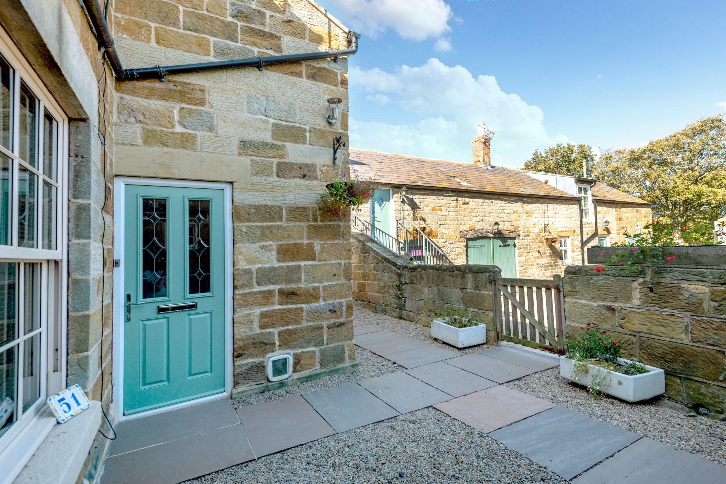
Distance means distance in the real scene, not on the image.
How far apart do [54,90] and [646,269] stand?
4486 mm

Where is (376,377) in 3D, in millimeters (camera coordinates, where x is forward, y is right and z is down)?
(3770, 152, 1520)

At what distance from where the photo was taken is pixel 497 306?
16.4 feet

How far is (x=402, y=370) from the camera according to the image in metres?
4.04

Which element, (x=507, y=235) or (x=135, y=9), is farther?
(x=507, y=235)

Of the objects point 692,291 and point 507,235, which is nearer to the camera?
point 692,291

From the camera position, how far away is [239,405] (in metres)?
3.07

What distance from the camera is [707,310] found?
2736mm

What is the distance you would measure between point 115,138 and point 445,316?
15.6ft

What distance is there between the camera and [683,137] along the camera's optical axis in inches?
814

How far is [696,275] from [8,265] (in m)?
4.48

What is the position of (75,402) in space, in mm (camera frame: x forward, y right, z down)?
(1839, -1565, 873)

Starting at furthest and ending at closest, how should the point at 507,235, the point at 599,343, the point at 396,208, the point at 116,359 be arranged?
the point at 507,235 → the point at 396,208 → the point at 599,343 → the point at 116,359

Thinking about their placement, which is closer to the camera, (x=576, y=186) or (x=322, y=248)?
(x=322, y=248)

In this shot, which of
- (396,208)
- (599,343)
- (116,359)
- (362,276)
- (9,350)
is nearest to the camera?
(9,350)

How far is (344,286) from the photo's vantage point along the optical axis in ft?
12.5

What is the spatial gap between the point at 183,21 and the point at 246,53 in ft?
1.87

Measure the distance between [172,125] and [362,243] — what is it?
5.30 m

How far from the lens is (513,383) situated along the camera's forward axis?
354 centimetres

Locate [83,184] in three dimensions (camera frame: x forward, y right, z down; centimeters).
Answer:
(203, -168, -34)

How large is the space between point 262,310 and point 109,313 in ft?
3.96

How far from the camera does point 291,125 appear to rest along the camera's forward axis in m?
3.55

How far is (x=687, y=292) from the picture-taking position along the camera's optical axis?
285cm
